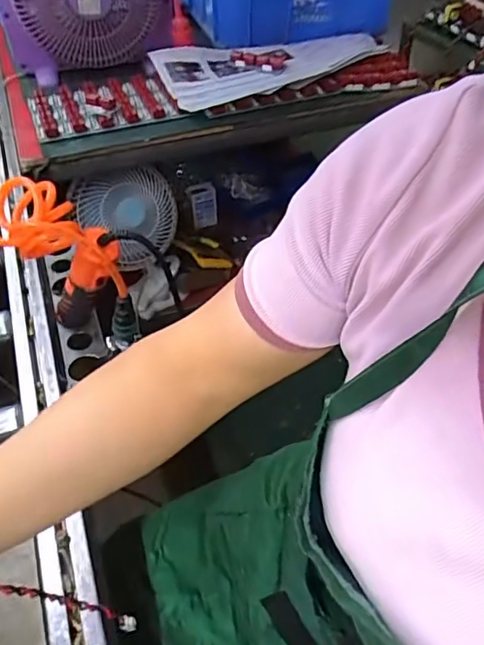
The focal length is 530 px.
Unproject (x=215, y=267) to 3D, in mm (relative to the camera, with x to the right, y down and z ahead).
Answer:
(-60, -125, 1184)

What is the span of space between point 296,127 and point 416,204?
821mm

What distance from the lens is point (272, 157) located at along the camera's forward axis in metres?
1.44

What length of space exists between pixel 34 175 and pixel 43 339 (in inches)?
14.22

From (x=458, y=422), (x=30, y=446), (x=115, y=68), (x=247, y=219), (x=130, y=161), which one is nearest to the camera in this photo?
(x=458, y=422)

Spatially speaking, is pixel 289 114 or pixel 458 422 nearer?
pixel 458 422

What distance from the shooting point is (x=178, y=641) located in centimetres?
52.8

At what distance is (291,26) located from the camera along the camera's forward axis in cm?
112.5

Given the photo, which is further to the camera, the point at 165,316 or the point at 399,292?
the point at 165,316

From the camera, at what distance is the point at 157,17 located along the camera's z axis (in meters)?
0.99

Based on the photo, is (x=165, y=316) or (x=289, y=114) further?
(x=165, y=316)

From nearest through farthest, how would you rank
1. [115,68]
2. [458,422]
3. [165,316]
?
[458,422]
[115,68]
[165,316]

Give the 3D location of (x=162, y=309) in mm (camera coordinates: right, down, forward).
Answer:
(-172, -30, 1157)

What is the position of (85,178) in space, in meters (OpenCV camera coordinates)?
(-0.271, -0.251, 0.917)

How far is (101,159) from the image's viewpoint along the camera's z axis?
2.847ft

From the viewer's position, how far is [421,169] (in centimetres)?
23.7

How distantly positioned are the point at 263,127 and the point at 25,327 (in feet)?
1.88

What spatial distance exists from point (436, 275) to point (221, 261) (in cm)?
97.4

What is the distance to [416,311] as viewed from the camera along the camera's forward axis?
244mm

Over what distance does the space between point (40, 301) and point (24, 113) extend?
17.28 inches

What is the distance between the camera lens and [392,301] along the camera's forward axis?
25.1 cm

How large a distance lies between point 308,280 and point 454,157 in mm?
100

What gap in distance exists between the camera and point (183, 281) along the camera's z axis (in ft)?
3.86
